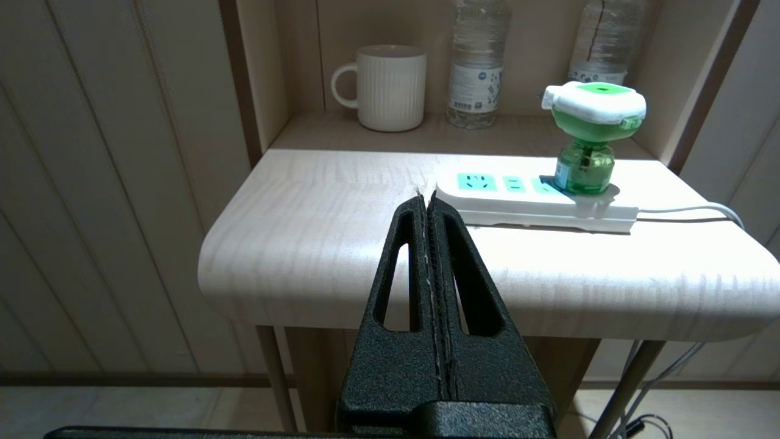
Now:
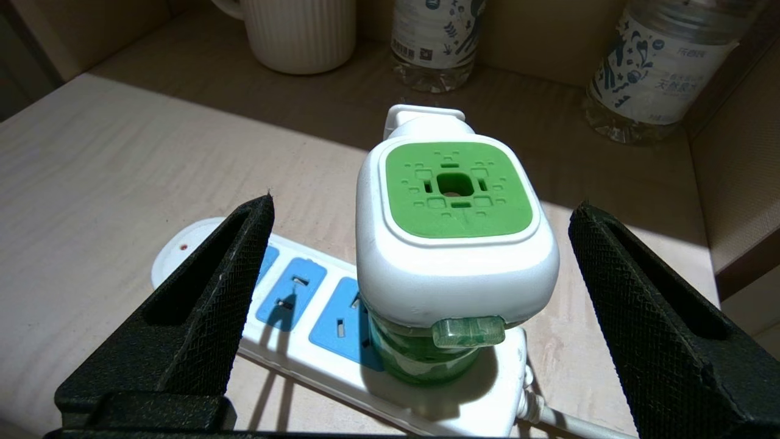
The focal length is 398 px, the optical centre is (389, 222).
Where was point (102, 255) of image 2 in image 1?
[377, 213]
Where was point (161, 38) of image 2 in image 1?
[295, 128]
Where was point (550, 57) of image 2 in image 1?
[531, 102]
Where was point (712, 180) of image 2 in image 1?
[642, 134]
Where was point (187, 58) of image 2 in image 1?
[324, 134]
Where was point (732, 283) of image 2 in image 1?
[677, 168]
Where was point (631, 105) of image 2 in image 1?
hidden
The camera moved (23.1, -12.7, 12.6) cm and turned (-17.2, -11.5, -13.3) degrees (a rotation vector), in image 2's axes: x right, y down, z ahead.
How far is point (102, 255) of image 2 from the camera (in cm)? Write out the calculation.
Match in image 1: (377, 213)
Lens distortion: small
Corrected for the turn = (377, 213) rotated by (17.2, 11.5, 13.3) degrees = (476, 95)
Disparity in x = 476 - 102 = 374 px
Pixels from centre = 476 - 389 = 87 px
Depth = (focal length · move right - pixels from centre · move ahead) / disparity = (398 · 23.1 - 87 · 12.6) / 374 = (9193.8 - 1096.2) / 374 = 8097.6 / 374 = 21.7 cm
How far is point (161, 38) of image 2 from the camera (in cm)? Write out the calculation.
Match in image 1: (295, 128)
Lens distortion: small
Corrected for the turn = (295, 128) rotated by (17.2, 11.5, 13.3) degrees = (411, -20)
Disparity in x = 411 - 161 = 250 px
Pixels from centre = 411 - 389 = 22 px
Depth = (focal length · move right - pixels from centre · move ahead) / disparity = (398 · 23.1 - 22 · 12.6) / 250 = (9193.8 - 277.2) / 250 = 8916.6 / 250 = 35.7 cm
